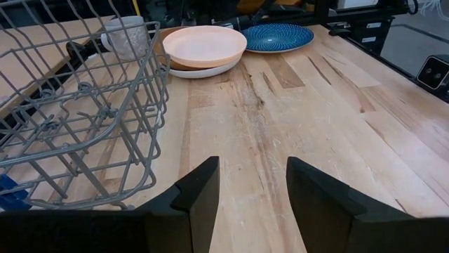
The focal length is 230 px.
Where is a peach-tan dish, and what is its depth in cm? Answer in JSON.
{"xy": [206, 46], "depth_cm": 54.0}
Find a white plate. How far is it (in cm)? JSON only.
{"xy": [205, 73], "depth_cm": 46.2}
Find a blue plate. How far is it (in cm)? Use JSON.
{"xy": [271, 38], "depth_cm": 60.1}
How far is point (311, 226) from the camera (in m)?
0.077
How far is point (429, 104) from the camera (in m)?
0.351
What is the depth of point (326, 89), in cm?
40.8
